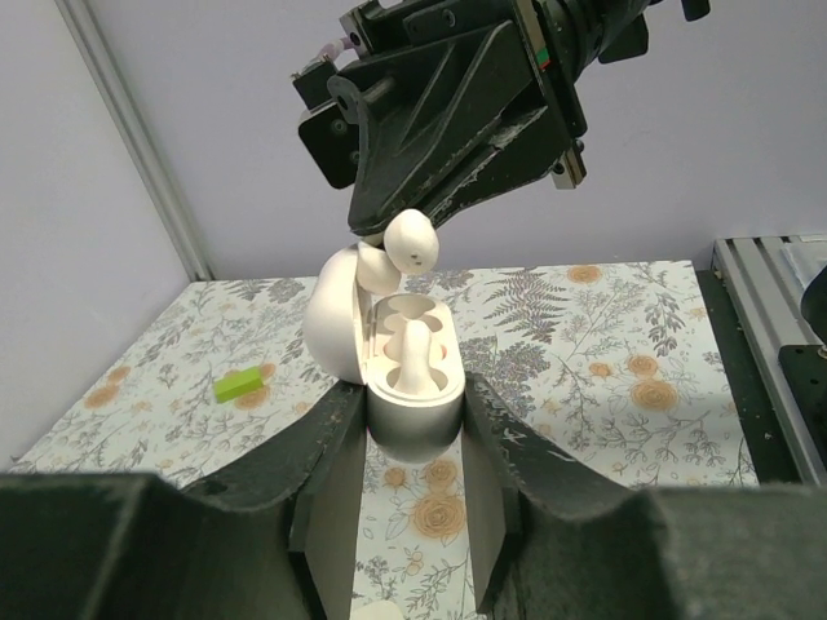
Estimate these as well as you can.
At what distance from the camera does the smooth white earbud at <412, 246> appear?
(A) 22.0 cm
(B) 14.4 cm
B
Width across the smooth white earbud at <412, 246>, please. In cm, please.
1.4 cm
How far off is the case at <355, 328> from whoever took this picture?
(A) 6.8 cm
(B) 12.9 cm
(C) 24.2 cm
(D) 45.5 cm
B
